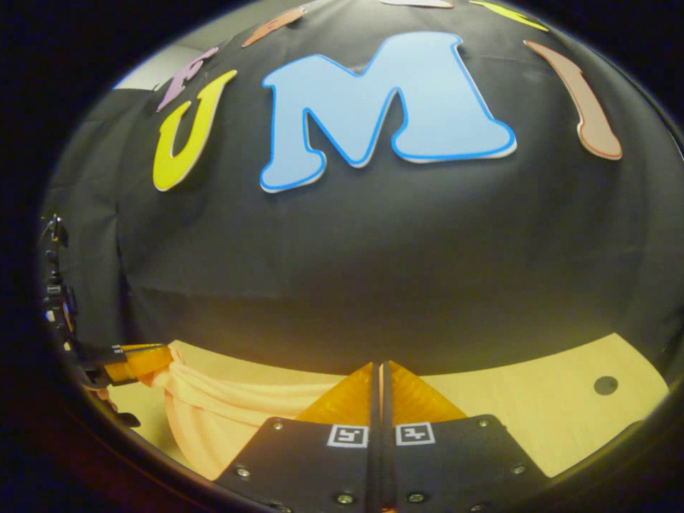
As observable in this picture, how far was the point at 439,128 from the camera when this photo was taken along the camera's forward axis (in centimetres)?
20.8

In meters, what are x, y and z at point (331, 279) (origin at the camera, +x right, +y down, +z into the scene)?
(-0.014, 0.034, 0.292)

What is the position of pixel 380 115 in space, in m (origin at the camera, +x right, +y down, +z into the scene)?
(0.039, -0.199, 0.230)

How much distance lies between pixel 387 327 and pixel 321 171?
0.247 m

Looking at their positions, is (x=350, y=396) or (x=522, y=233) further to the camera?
(x=522, y=233)

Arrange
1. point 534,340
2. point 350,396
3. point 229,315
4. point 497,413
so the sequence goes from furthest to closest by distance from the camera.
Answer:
point 229,315 → point 534,340 → point 497,413 → point 350,396

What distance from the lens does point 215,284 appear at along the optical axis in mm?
369

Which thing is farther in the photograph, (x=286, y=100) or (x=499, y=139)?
(x=286, y=100)

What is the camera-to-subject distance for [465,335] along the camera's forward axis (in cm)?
26.2

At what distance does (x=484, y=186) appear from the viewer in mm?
209

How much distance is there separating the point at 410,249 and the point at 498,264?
113 millimetres

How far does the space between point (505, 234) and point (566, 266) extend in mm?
121

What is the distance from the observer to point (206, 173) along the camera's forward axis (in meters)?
0.341

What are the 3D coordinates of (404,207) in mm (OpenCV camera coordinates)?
(69, -63, 245)

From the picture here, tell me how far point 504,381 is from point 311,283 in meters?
0.342

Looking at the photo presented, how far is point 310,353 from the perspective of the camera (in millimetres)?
342

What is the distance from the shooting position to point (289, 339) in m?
0.345

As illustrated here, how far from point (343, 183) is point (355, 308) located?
18.0 centimetres

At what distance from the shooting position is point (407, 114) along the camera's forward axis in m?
0.217

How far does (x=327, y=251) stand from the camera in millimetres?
285

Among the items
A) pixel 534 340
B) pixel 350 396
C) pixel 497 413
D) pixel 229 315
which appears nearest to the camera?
pixel 350 396

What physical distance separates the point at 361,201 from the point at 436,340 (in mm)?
230

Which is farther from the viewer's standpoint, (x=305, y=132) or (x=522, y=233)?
(x=305, y=132)
